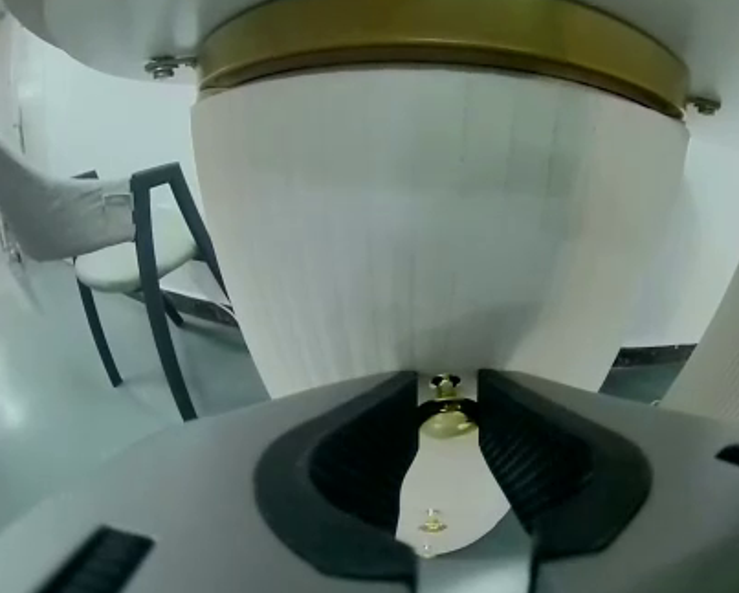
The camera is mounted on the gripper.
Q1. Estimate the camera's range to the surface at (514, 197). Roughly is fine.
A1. 3 inches.

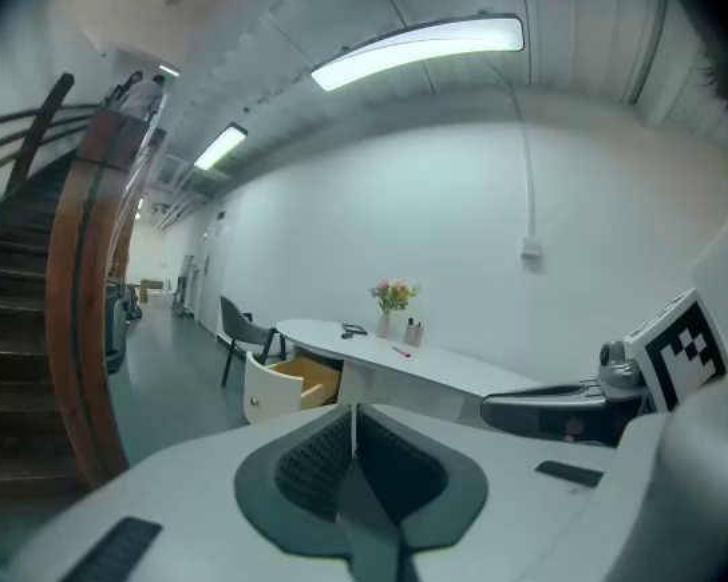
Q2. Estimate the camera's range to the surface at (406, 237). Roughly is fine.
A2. 49 inches.

